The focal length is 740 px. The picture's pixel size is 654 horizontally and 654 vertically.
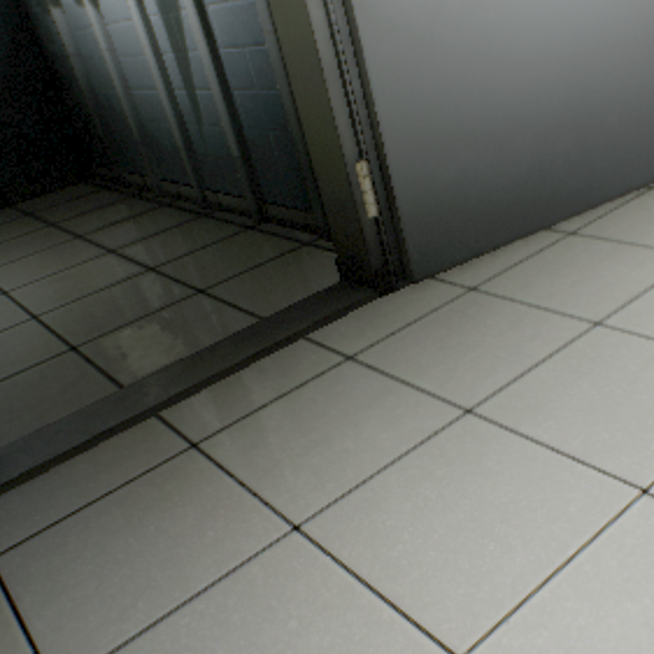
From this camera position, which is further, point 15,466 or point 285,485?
point 15,466

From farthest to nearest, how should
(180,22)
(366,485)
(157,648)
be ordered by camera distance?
1. (180,22)
2. (366,485)
3. (157,648)

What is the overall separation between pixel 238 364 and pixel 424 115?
0.94m

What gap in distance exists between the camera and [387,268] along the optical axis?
2478 mm

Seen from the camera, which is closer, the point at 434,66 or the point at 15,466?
the point at 15,466

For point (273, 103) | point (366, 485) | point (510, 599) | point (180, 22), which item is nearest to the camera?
point (510, 599)

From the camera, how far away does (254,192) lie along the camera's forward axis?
3.54 m

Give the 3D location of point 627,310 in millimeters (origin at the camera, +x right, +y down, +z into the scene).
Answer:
(846, -45, 1990)

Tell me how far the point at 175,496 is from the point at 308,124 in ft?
4.05

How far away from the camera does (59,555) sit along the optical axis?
1.70 meters

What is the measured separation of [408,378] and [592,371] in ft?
1.58

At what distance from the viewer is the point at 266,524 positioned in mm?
1589

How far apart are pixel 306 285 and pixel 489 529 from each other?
60.3 inches

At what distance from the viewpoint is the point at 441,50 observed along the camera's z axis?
2.24 meters

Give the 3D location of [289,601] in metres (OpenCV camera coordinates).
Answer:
(-0.06, 0.50, 1.37)

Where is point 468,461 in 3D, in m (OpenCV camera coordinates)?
(0.32, 0.30, 1.59)

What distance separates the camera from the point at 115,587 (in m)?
1.55

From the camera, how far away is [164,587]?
4.93 ft

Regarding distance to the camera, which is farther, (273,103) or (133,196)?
(133,196)

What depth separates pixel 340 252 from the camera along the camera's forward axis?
101 inches

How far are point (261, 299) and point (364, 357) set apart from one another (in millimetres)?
716

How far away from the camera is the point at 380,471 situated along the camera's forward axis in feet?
5.40

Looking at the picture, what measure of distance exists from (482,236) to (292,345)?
0.75 m
